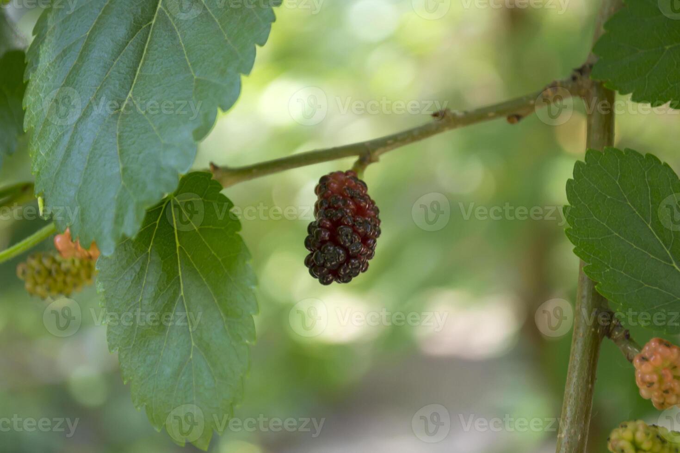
Q1. What's the physical length of the unripe green mulberry at pixel (55, 274)?
A: 3.7cm B: 15.0cm C: 1.8cm D: 7.5cm
A1. C: 1.8cm

Q2. With the gripper opened to 3cm, will the ripe dark red mulberry at pixel (341, 229) fit between the fingers?
A: No B: Yes
A2. B: Yes

Q3. How long do you think the ripe dark red mulberry at pixel (341, 229) is, in centimeters?
A3. 2.3cm.

Q4. To grasp the unripe green mulberry at pixel (55, 274), what opening width is needed, in centimeters?
A4. 1.0cm.

